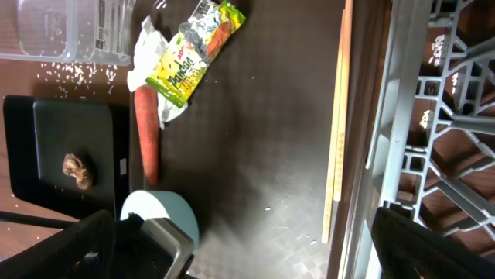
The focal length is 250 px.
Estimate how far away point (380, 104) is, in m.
0.209
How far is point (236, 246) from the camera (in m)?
0.322
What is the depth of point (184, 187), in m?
0.344
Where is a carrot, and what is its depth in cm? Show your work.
Pixel: (145, 95)
Edges: (145, 85), (149, 181)
Apparent size = √((149 - 145)² + (181 - 85)²) = 96 px
Real size ≈ 13.2 cm
Depth = focal length × real size / apparent size = 250 × 13.2 / 96 = 34.4 cm
